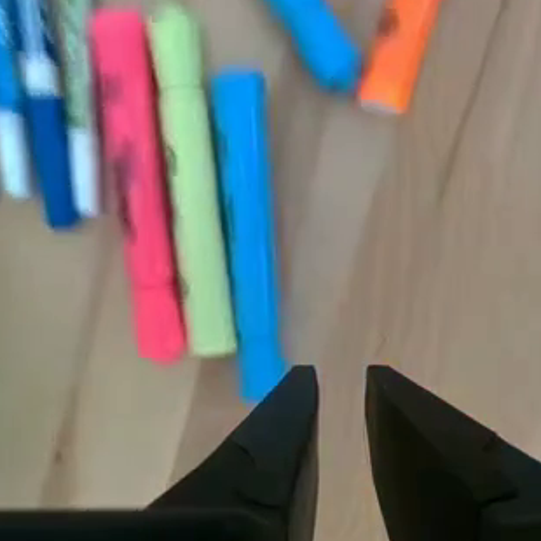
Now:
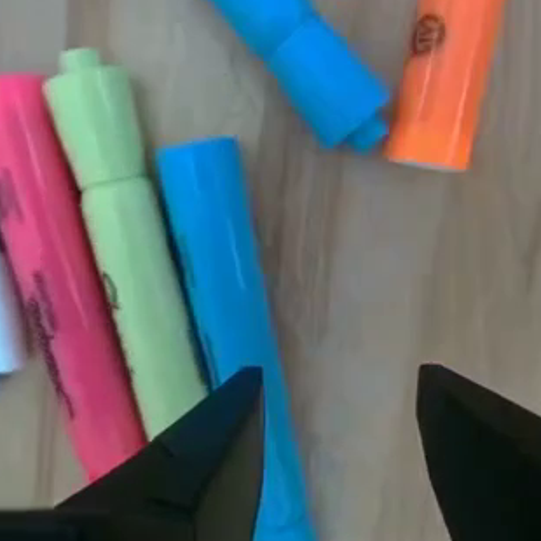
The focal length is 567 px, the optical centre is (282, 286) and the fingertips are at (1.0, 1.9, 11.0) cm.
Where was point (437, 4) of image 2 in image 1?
[396, 4]
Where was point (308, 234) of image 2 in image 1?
[299, 142]
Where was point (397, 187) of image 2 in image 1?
[360, 119]
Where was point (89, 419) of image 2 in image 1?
[142, 247]
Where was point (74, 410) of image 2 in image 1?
[133, 237]
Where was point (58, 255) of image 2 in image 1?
[139, 133]
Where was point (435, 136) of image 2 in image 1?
[388, 91]
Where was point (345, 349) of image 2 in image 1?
[317, 235]
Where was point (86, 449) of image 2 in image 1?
[136, 269]
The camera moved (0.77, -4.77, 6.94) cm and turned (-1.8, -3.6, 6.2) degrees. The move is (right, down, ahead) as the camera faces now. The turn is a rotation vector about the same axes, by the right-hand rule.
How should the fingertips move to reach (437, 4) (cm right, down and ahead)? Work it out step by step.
In image 1: (396, 4)
Lens distortion: small
With the camera's turn undone = (396, 4) rotated by (1.8, 3.6, -6.2) degrees = (402, -36)
Shift in y = -36 − 4 = -40 px
Pixels from centre = -36 − 286 = -322 px
Depth = (focal length × move down − pixels from centre × move ahead) / shift = (567 × (-4.77) − (-322) × 6.94) / (-40) = (-2704.59 − (-2234.68)) / (-40) = -469.91 / (-40) = 11.7 cm
Right of the camera = (x − centre x) × depth / focal length = (437 − 282) × 11.7 / 567 = 3.2 cm
Down from the camera = (y − centre y) × depth / focal length = (4 − 286) × 11.7 / 567 = -5.8 cm
From the fingertips = (right, down, depth) − fingertips = (3.2, -5.8, 11.7) − (1.0, 1.9, 11.0) = (2.2, -7.7, 0.7) cm
Between the fingers? no
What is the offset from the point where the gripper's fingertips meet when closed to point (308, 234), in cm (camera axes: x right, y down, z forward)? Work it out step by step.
In image 1: (299, 142)
Lens distortion: small
With the camera's turn undone = (299, 142) rotated by (1.8, 3.6, -6.2) degrees = (318, 119)
Shift in y = 119 − 234 = -115 px
Pixels from centre = 119 − 286 = -167 px
Depth = (focal length × move down − pixels from centre × move ahead) / shift = (567 × (-4.77) − (-167) × 6.94) / (-115) = (-2704.59 − (-1158.98)) / (-115) = -1545.61 / (-115) = 13.4 cm
Right of the camera = (x − centre x) × depth / focal length = (308 − 282) × 13.4 / 567 = 0.6 cm
Down from the camera = (y − centre y) × depth / focal length = (234 − 286) × 13.4 / 567 = -1.2 cm
From the fingertips = (right, down, depth) − fingertips = (0.6, -1.2, 13.4) − (1.0, 1.9, 11.0) = (-0.4, -3.1, 2.4) cm
Between the fingers? no
